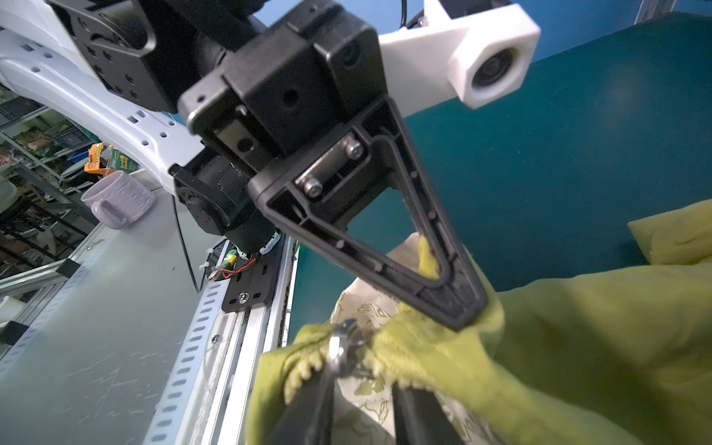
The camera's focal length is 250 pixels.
Which would the camera see as farther away: the spot at x=83, y=363 or the spot at x=237, y=125?
=> The spot at x=83, y=363
Checking: how far is the spot at x=407, y=148 from my camera right now? (Unit: centimetres)
=> 9.3 cm
Please tell me the depth of the spot at x=110, y=377 as seen from the camera. (Unit: centimetres)
=> 31.0 cm
Estimate the distance between the camera and the spot at x=362, y=32. (Unit: centimetres)
=> 8.1 cm
Is the spot at x=568, y=153 nearer to the camera than the spot at x=91, y=207, or the other way round?
=> The spot at x=568, y=153
